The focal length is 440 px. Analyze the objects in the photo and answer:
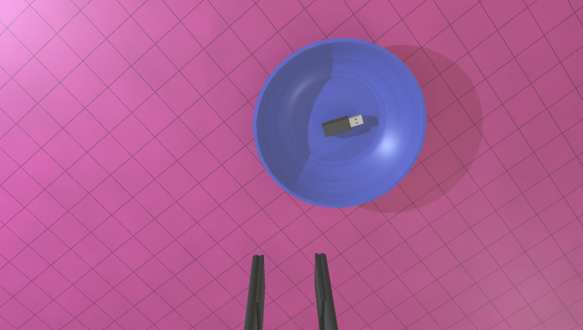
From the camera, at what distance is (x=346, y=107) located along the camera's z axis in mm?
398

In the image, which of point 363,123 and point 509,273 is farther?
point 509,273

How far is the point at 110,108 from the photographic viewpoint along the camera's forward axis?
1.313 ft

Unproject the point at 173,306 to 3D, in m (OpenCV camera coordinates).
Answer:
(-0.126, 0.152, 0.469)

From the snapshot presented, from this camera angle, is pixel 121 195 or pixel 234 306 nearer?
pixel 121 195

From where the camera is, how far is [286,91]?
384mm

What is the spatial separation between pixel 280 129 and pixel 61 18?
210 millimetres

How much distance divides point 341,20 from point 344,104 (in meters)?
0.073

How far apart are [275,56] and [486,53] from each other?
18.7 centimetres

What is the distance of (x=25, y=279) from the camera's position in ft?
1.496

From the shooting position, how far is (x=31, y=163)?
416mm

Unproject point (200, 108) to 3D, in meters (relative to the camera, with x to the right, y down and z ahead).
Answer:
(-0.083, -0.051, 0.401)

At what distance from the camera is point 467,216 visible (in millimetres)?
439

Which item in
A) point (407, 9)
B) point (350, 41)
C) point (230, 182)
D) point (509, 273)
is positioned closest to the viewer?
point (350, 41)

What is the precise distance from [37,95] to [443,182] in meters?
0.387

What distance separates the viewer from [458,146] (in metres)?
0.415

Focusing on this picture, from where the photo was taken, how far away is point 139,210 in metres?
0.432
